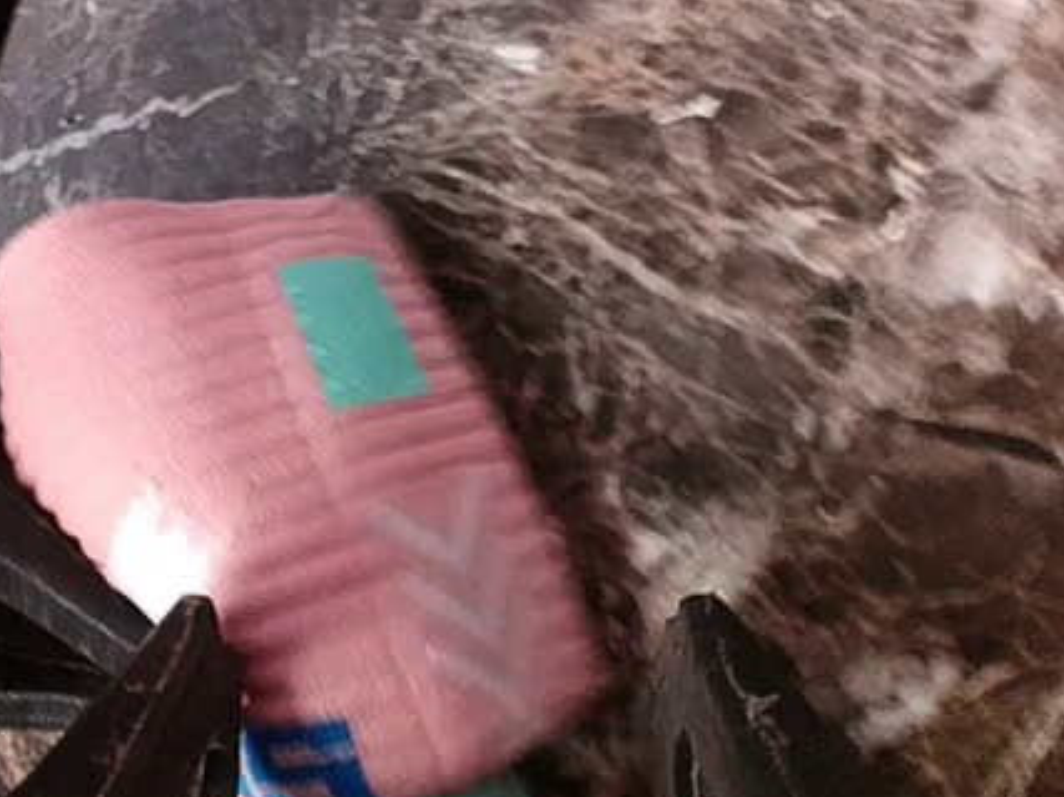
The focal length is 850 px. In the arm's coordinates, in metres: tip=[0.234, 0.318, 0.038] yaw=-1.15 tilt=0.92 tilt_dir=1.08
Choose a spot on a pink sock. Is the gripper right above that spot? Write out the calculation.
Pink sock: at (247, 409)
Where the gripper would land: (589, 574)
Error right in the image: about -0.030 m
Error up in the image: about 0.021 m
Image right, in the arm's axes = (cos(yaw), sin(yaw)) = (cos(-1.15), sin(-1.15)) = (0.408, -0.913)
Image up, in the arm's axes = (-sin(yaw), cos(yaw)) = (0.913, 0.408)
Move = error right * image right + error up * image up = -0.030 * (0.408, -0.913) + 0.021 * (0.913, 0.408) = (0.007, 0.036) m
Target = tip + move = (0.234, 0.318) + (0.007, 0.036) = (0.241, 0.354) m
Length of the move = sqrt(0.007^2 + 0.036^2) = 0.037 m
Lined up (within 0.02 m)? 0.037 >= 0.02, so no
